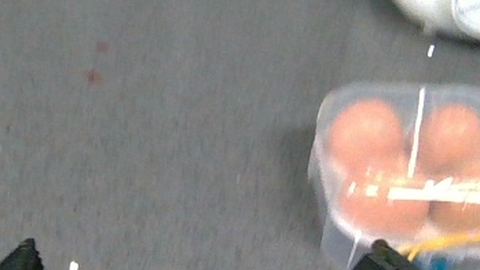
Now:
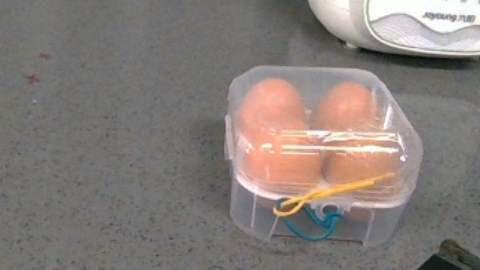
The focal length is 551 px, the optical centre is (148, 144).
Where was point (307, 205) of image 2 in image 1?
[415, 257]
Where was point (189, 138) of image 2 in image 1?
[267, 152]
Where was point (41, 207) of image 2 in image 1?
[121, 241]
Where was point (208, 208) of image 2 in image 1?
[297, 240]
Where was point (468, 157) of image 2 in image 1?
out of view
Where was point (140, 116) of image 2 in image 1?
[213, 124]
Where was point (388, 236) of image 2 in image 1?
out of view
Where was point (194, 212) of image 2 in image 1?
[283, 247]
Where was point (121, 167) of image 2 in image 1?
[200, 189]
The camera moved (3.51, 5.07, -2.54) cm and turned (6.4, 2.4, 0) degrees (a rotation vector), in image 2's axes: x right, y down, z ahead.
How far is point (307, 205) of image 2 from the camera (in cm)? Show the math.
In image 1: (415, 257)
Lens distortion: small
Without the rotation = (415, 257) rotated by (-6.4, -2.4, 0) degrees = (394, 320)
Disparity in y = 320 − 205 = 115 px
Pixels from centre = 320 − 144 = 176 px
Depth = (focal length × move down − pixels from centre × move ahead) / disparity = (551 × 5.07 − 176 × (-2.54)) / 115 = (2793.57 − (-447.04)) / 115 = 3240.61 / 115 = 28.2 cm
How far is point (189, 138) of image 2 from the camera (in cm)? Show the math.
In image 1: (267, 152)
Lens distortion: small
Without the rotation = (267, 152) rotated by (-6.4, -2.4, 0) degrees = (244, 214)
Disparity in y = 214 − 138 = 76 px
Pixels from centre = 214 − 144 = 70 px
Depth = (focal length × move down − pixels from centre × move ahead) / disparity = (551 × 5.07 − 70 × (-2.54)) / 76 = (2793.57 − (-177.8)) / 76 = 2971.37 / 76 = 39.1 cm
